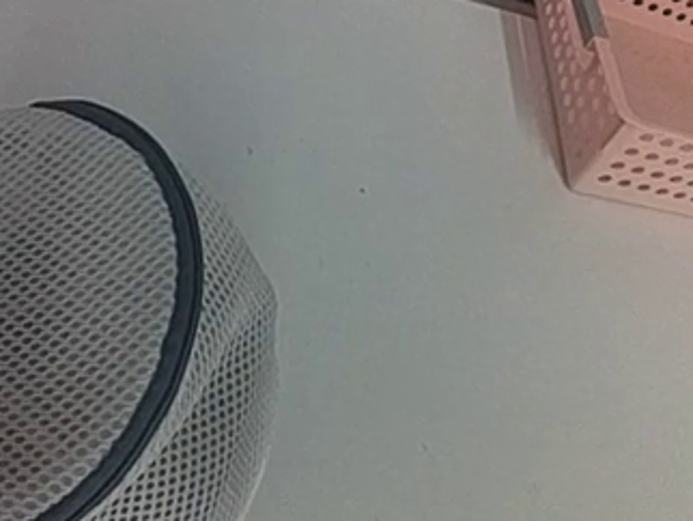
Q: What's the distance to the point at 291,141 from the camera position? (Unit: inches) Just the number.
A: 16.1
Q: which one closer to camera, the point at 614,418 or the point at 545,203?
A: point at 614,418
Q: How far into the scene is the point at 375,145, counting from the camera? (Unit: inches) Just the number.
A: 16.7
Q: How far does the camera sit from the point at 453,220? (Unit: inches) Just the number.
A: 16.2
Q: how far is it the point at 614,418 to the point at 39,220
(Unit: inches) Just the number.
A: 12.1
